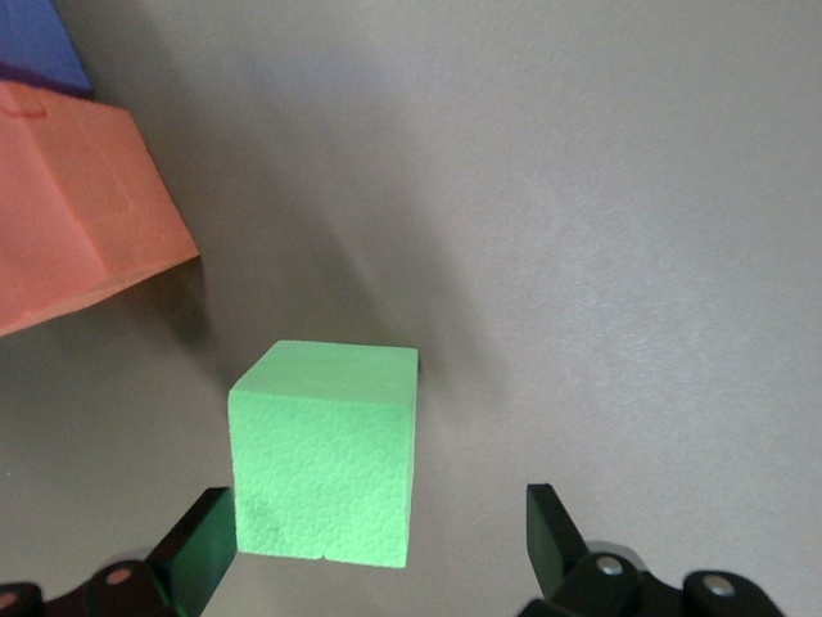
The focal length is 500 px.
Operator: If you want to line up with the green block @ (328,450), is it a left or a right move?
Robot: Going by the photo, left.
